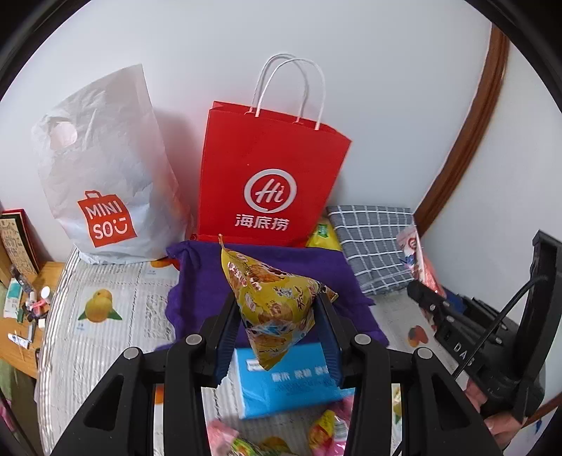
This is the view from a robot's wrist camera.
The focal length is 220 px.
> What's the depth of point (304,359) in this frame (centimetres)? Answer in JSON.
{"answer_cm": 24.3}
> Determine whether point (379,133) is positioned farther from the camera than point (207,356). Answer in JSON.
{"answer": true}
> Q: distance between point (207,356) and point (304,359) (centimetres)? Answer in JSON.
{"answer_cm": 21.0}
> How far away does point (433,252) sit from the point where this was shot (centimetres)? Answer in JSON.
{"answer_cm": 60.8}
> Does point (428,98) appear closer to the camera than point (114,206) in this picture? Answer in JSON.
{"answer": false}
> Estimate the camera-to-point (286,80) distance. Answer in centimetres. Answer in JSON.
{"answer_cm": 29.7}
